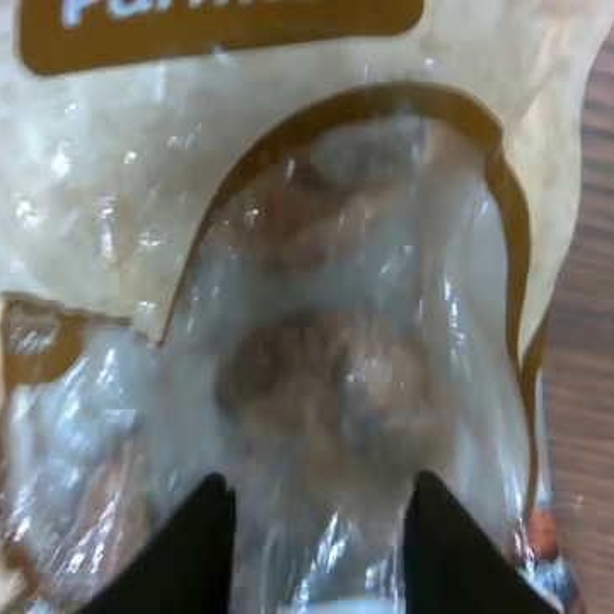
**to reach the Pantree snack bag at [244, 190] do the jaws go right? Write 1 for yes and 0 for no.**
0

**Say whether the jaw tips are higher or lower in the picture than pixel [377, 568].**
In the picture, the jaw tips appear higher than pixel [377, 568].

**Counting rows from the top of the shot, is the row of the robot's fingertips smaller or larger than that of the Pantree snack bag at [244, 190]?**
The row number is larger for the robot's fingertips.

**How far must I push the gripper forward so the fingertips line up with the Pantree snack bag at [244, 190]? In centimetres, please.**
Close to 4.9 cm.

